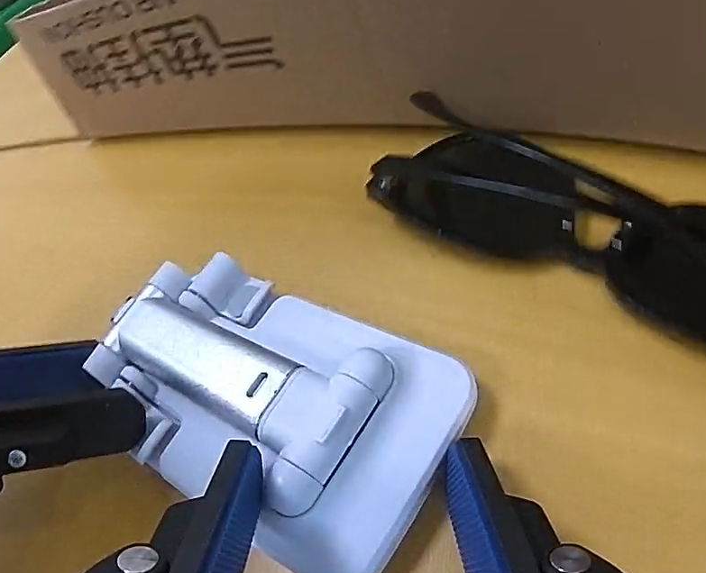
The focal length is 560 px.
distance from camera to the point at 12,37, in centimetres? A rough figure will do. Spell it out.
ninety-three centimetres

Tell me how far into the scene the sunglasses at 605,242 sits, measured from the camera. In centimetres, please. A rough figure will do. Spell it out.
fifteen centimetres

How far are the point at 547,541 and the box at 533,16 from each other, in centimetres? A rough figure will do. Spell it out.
fourteen centimetres

